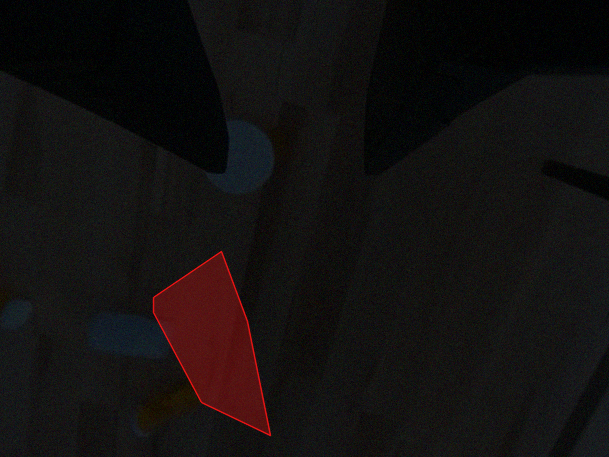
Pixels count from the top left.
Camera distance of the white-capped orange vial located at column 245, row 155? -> 25.4 centimetres
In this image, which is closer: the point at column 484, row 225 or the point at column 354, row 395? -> The point at column 484, row 225
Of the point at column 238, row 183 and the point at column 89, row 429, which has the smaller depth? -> The point at column 238, row 183
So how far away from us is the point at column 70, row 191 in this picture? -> 34.8 centimetres
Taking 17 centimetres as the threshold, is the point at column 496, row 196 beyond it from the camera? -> Yes
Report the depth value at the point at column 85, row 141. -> 33.3 centimetres
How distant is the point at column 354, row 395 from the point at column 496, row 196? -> 21.5 centimetres
